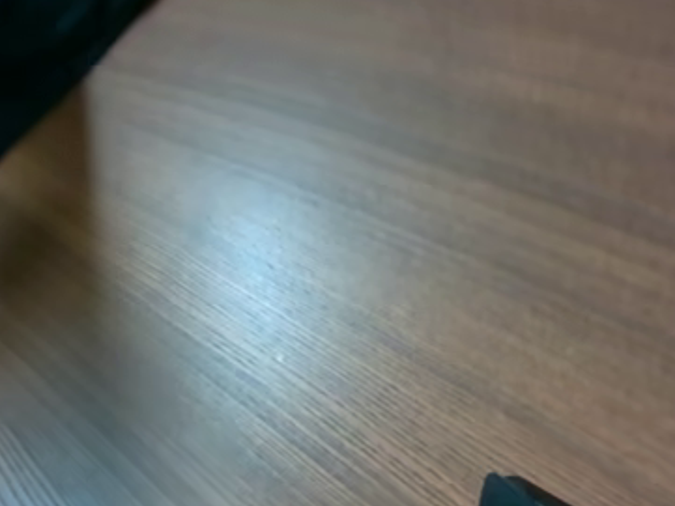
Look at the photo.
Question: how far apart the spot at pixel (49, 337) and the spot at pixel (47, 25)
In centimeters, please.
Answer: Just about 26.6 cm.

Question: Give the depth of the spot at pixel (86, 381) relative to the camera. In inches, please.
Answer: I'd estimate 14.0 in.

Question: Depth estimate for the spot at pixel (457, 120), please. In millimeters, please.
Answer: Approximately 355 mm.

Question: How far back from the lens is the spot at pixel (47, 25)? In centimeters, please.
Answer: Roughly 47.2 cm.

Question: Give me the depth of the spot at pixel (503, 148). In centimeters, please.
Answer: It's roughly 33.9 cm from the lens.

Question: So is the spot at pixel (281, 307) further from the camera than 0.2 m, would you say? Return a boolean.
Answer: true

